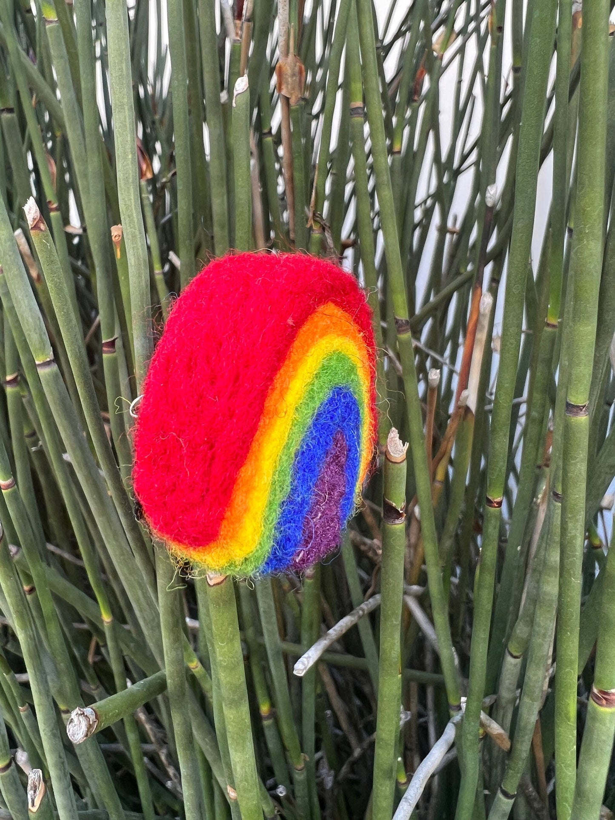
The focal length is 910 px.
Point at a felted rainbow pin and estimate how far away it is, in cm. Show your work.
Location: (258, 416)
Edges: (226, 573), (290, 256)
Size in the image = √((290 - 226)² + (573 - 256)²) = 323 px
True size ≈ 4.8 cm
Distance from the camera = focal length × true size / size in the image = 910 × 4.8 / 323 = 13.5 cm
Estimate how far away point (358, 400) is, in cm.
14.6
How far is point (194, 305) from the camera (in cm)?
13.6
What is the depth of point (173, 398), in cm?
13.3
